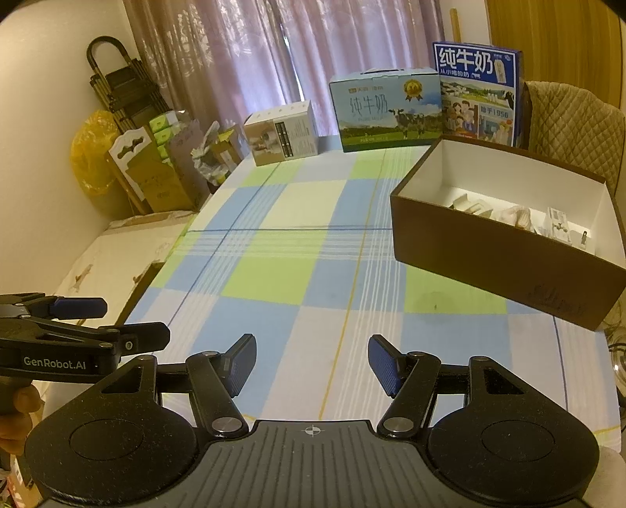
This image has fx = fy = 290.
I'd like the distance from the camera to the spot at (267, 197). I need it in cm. Estimated at 66.7 centimeters.
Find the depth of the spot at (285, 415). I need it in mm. It's about 311 millimeters away.
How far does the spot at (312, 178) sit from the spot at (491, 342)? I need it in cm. roughly 53.4 centimeters
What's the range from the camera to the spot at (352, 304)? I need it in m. Looks like 0.405 meters.
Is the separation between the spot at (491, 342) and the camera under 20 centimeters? no
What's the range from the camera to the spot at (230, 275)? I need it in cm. About 50.9 centimeters from the camera.
